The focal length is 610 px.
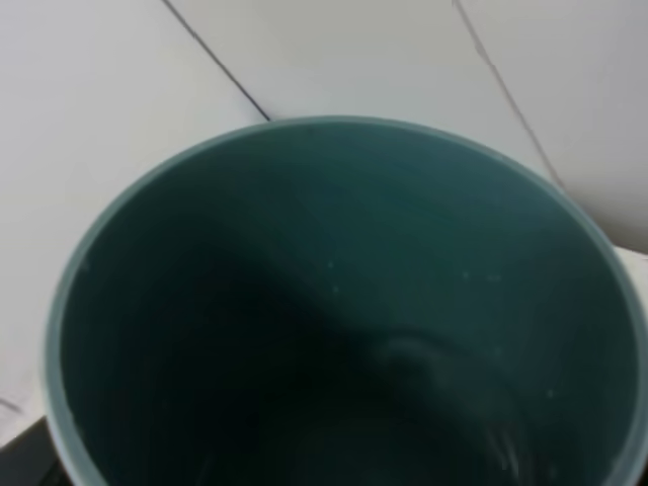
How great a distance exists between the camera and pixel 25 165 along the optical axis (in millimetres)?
546

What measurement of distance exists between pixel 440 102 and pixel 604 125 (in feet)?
0.333

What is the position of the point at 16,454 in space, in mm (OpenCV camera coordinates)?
(-40, 27, 80)

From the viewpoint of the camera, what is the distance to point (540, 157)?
34.4 centimetres

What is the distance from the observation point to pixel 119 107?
56.2cm

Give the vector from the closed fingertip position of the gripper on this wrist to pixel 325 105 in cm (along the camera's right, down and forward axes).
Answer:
(-0.2, -14.2, 36.5)

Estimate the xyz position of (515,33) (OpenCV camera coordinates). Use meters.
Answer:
(0.089, -0.097, 0.282)

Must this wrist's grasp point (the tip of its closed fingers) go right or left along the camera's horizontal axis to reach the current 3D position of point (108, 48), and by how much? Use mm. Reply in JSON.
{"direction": "left", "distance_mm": 191}

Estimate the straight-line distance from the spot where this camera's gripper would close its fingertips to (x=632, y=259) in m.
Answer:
0.242

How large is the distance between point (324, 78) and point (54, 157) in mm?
269

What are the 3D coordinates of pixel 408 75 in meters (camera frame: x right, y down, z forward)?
(0.052, -0.102, 0.364)

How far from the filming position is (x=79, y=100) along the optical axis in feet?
1.787

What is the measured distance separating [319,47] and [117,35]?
223mm

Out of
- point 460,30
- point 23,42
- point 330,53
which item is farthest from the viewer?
point 23,42

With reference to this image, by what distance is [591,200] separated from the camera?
344 mm

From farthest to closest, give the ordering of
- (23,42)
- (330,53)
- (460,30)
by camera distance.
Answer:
(23,42), (330,53), (460,30)

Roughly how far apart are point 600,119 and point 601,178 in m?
0.044

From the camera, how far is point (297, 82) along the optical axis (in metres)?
0.487

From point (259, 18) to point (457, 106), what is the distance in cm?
17.1

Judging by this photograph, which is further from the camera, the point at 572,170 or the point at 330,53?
the point at 330,53

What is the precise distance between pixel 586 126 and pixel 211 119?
1.281 ft

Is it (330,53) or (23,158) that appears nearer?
(330,53)

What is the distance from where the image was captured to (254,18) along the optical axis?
0.447 m

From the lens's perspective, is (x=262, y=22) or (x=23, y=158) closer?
(x=262, y=22)

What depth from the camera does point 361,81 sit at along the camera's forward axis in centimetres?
41.0

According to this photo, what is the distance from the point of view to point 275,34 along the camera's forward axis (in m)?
0.445
